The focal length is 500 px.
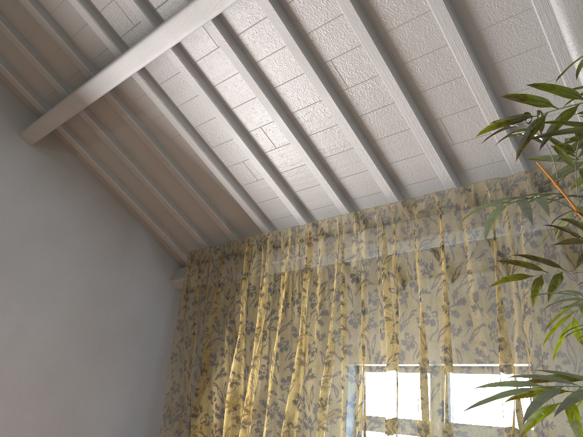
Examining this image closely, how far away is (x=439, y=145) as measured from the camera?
10.4 ft

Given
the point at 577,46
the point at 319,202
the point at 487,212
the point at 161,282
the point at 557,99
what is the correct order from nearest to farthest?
the point at 577,46, the point at 557,99, the point at 319,202, the point at 161,282, the point at 487,212

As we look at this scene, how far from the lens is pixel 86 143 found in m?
4.64

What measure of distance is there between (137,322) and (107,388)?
67 cm

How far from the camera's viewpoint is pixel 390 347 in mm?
17830

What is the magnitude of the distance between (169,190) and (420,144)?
2447 millimetres

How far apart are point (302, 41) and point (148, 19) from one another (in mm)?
1058

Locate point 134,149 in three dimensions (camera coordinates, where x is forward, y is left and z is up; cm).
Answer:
(442, 138, 60)

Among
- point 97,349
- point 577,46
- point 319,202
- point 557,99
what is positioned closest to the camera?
point 577,46

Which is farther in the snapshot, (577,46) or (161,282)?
(161,282)

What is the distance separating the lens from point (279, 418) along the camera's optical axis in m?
12.7

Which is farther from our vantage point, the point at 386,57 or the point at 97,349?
the point at 97,349

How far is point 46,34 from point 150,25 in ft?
3.54

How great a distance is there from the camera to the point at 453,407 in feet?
33.8

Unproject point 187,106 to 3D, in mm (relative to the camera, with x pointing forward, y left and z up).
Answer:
(3797, 781, 841)

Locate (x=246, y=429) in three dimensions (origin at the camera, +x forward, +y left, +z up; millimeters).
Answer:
(20007, 1794, -8381)

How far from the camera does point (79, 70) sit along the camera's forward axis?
3988mm

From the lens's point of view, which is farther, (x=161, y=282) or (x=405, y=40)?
(x=161, y=282)

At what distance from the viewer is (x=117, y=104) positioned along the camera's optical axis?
13.1 feet

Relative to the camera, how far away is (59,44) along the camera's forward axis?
12.4 ft

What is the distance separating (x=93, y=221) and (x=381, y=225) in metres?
8.47

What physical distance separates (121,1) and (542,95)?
2679mm

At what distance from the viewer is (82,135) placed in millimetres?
4576
